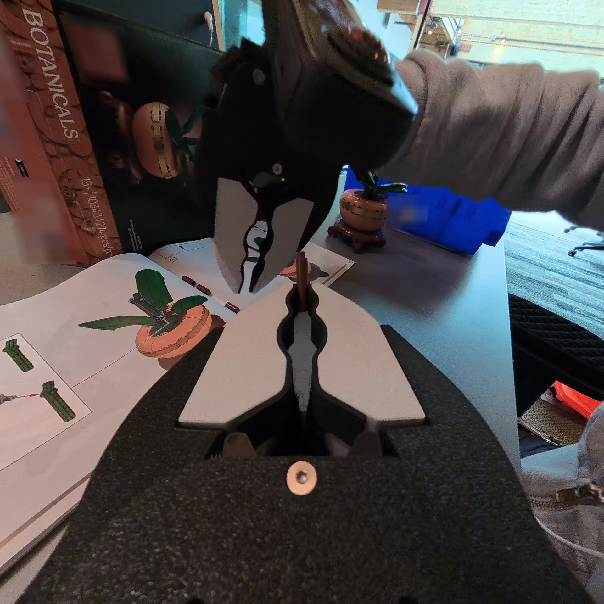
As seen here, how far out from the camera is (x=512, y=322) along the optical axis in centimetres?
37.8

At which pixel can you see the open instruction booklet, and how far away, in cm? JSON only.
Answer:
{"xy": [98, 294], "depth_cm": 22.9}

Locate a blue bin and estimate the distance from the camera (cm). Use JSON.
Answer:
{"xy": [457, 222], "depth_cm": 42.6}

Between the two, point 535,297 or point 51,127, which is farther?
point 535,297

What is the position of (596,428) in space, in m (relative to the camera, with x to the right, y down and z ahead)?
(0.235, 0.101, 0.202)

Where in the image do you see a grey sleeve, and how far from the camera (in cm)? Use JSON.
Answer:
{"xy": [490, 131], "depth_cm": 20.1}

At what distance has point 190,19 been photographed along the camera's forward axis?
1.052ft

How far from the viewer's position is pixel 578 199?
229 millimetres

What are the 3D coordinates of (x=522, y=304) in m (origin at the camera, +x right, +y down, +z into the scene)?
(0.368, 0.005, 0.422)

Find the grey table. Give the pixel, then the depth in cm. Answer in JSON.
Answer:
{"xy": [425, 310], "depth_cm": 29.9}

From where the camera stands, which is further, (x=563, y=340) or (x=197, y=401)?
(x=563, y=340)

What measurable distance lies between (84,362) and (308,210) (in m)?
0.19

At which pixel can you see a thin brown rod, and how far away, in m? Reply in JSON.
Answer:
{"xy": [302, 268], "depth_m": 0.121}

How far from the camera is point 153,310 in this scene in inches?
8.72

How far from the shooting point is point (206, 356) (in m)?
0.08

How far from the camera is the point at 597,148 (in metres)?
0.20

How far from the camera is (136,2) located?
273mm

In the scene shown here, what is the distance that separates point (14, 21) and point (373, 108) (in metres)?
0.23

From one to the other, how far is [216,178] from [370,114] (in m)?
0.10

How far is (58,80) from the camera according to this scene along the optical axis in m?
0.17

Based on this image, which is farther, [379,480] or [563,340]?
[563,340]

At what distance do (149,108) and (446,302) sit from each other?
0.37m
